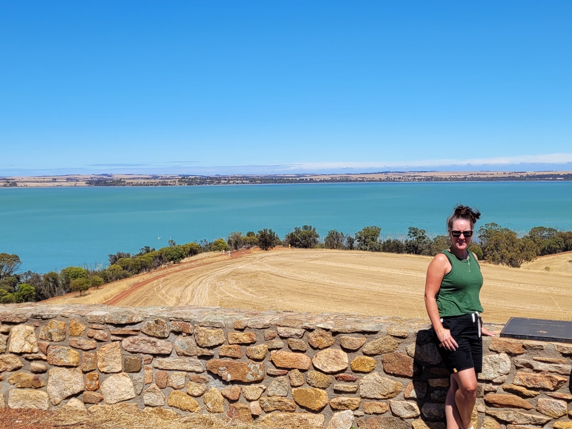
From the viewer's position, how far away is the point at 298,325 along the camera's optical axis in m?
5.15

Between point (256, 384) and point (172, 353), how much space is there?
86 cm

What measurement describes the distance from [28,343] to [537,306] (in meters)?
11.6

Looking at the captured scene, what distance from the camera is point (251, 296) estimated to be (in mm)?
15187

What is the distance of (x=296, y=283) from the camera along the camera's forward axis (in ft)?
56.1

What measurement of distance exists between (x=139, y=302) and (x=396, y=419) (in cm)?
1117

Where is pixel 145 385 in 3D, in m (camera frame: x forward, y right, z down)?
(5.65, -1.35, 1.64)

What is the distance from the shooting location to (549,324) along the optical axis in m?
4.77

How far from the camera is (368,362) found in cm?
498

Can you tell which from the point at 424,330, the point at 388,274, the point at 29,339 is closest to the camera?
the point at 424,330

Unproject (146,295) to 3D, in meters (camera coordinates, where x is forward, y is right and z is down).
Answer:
(15.65, -3.72, 2.16)

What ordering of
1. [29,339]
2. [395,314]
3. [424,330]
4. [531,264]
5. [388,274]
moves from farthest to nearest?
[531,264] → [388,274] → [395,314] → [29,339] → [424,330]

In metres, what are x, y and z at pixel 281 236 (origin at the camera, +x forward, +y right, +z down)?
(50.84, -0.42, 1.88)

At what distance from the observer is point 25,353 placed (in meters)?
5.85

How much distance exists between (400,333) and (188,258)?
20.1 meters

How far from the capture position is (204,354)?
5444 millimetres

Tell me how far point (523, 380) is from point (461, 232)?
1.26 m

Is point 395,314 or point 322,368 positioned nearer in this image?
point 322,368

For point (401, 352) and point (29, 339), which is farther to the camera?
point (29, 339)

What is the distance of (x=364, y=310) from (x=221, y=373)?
864 centimetres

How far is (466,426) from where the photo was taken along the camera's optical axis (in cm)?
447

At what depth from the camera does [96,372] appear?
571cm
